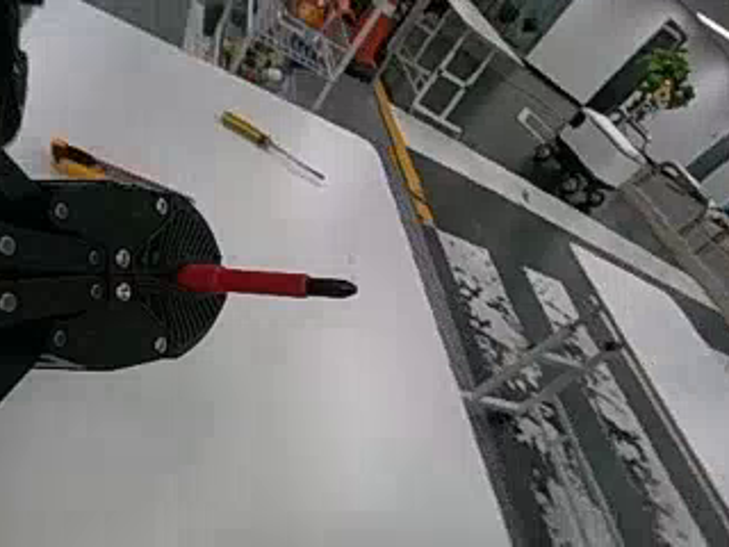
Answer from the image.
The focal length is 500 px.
Prompt: Find a green-and-yellow screwdriver and give the pixel.
Response: (244, 128)

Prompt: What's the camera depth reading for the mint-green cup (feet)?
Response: not in the image

